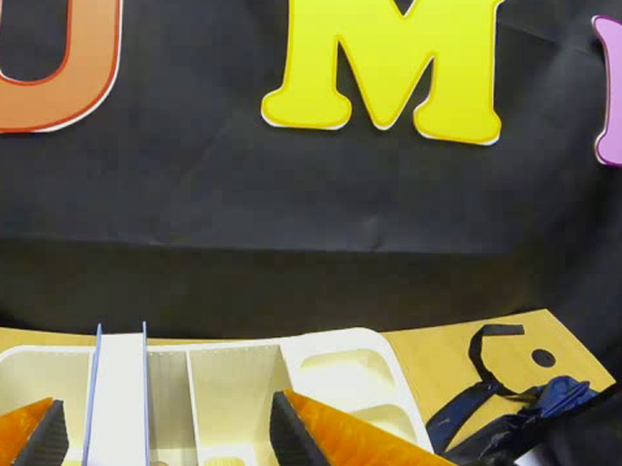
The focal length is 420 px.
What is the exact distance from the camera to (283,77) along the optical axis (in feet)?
1.482

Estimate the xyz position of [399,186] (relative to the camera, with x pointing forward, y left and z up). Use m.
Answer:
(0.545, -0.122, 0.069)

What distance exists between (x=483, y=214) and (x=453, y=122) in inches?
6.38

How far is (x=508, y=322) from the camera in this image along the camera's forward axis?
2.347 ft

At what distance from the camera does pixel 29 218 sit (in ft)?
1.384

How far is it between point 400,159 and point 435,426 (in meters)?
0.383

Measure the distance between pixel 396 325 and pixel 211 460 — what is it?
38.3cm

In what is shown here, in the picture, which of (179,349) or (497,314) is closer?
(179,349)

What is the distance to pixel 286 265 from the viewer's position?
0.543 meters

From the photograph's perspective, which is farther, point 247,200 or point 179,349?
point 247,200

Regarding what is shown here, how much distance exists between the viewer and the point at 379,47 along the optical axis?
0.459 meters

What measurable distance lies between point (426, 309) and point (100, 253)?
0.505 meters

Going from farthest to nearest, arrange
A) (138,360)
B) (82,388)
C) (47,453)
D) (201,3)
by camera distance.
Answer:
(201,3)
(82,388)
(138,360)
(47,453)

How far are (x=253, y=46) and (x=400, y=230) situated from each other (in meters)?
0.331

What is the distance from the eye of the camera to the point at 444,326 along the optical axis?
68.6 cm

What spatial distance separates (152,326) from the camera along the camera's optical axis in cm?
53.8

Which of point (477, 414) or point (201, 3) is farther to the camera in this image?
point (477, 414)

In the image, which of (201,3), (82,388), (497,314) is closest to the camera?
(82,388)

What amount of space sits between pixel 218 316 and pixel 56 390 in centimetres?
30.0

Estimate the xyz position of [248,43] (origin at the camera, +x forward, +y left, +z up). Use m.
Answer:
(0.426, 0.056, 0.247)

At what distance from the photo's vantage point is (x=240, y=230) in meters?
0.505

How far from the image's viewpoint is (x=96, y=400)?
171 millimetres

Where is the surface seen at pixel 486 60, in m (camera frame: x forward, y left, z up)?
(0.497, -0.269, 0.259)
